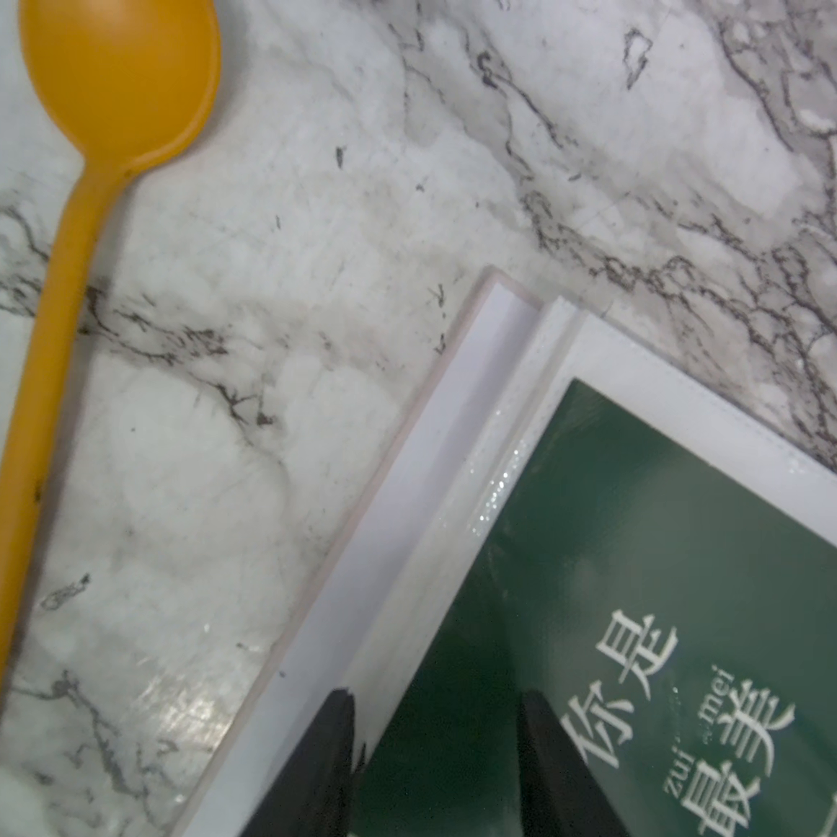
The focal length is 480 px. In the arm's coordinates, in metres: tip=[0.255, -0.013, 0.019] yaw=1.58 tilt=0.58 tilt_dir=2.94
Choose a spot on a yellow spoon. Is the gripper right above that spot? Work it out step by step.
Yellow spoon: pixel (120, 58)
Where the gripper would land: (426, 709)
Gap right in the picture ≈ -0.064 m
Gap up in the picture ≈ 0.127 m
Picture right, in the arm's axes = (cos(yaw), sin(yaw)) = (cos(1.58), sin(1.58)) = (-0.009, 1.000)
Picture up, in the arm's axes = (-sin(yaw), cos(yaw)) = (-1.000, -0.009)
Move = gap right · picture right + gap up · picture up = -0.064 · (-0.009, 1.000) + 0.127 · (-1.000, -0.009) = (-0.126, -0.065) m
Target = tip + move = (0.255, -0.013) + (-0.126, -0.065) = (0.129, -0.078) m
Length of the move = √((-0.126)² + (-0.065)²) = 0.142 m
Lined up (within 0.02 m)? 0.142 ≥ 0.02, so no
